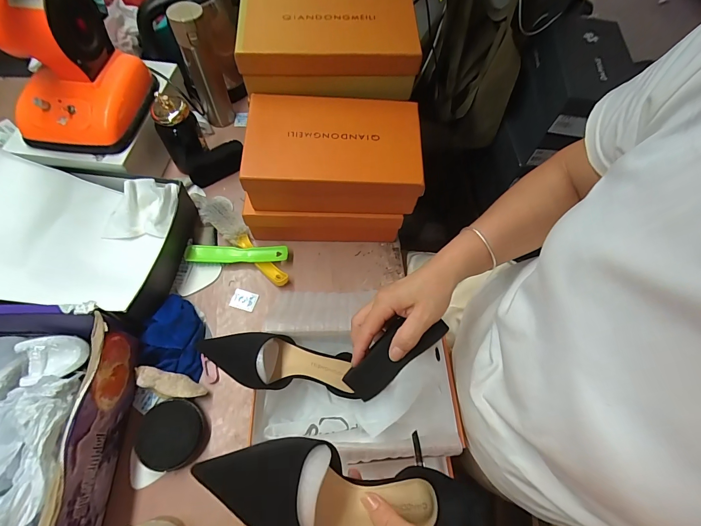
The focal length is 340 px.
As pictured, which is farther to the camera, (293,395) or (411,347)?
(293,395)

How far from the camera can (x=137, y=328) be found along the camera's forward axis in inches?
21.26

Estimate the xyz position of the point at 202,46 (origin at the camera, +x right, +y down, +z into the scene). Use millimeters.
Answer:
(-291, -426, 673)

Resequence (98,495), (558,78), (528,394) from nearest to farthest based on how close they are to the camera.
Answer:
(528,394), (98,495), (558,78)

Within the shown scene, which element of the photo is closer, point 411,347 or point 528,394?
point 528,394

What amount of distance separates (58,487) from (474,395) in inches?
18.82

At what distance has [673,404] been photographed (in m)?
0.186

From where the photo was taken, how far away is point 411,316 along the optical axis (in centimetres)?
35.5

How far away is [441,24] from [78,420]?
1.006m

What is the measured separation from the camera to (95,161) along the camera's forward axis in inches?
23.91

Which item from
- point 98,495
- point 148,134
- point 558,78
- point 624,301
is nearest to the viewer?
point 624,301

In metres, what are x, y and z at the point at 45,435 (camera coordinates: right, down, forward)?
(-0.385, 0.218, 0.432)

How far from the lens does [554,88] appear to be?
93.5 cm

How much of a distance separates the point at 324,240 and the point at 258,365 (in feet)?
0.988

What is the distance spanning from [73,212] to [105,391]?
32.7 centimetres

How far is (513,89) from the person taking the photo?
84.4 centimetres

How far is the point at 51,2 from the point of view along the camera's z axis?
1.667 feet

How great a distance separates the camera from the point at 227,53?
78.5 cm

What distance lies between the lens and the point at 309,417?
1.685 feet

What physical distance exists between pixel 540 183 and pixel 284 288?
444 mm

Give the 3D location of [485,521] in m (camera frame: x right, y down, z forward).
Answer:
(0.391, 0.749, 0.989)

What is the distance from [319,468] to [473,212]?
115.2cm
